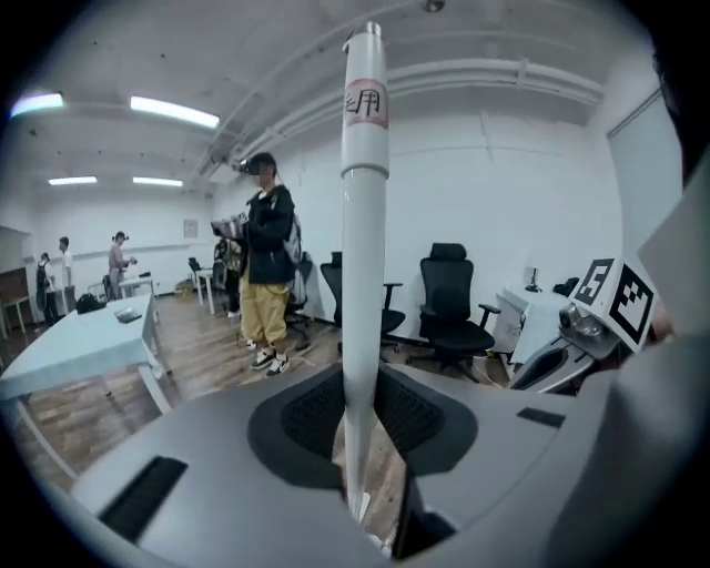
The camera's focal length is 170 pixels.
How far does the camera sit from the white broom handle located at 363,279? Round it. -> About 7 cm.
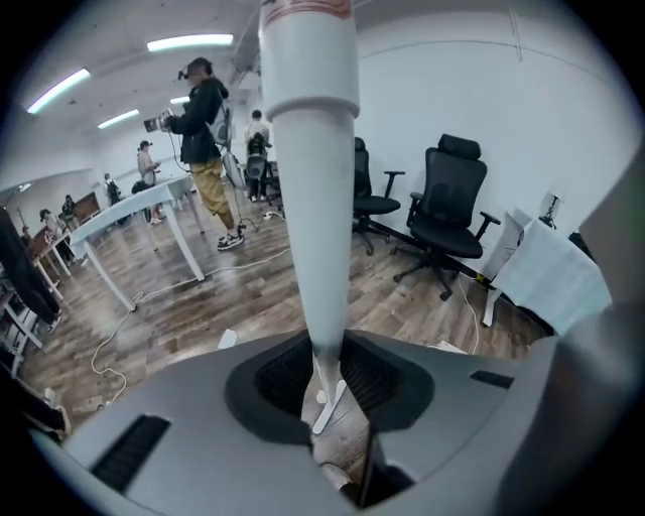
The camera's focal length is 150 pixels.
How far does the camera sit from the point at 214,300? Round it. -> About 89 cm.
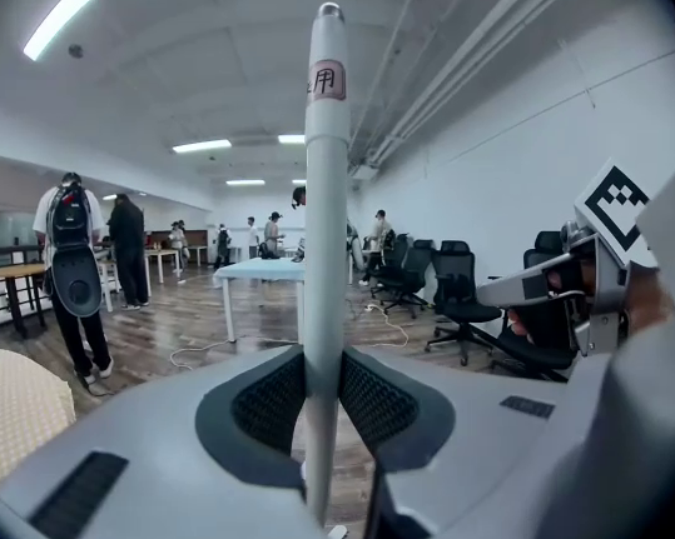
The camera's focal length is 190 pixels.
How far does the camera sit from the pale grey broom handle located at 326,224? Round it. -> About 9 cm.
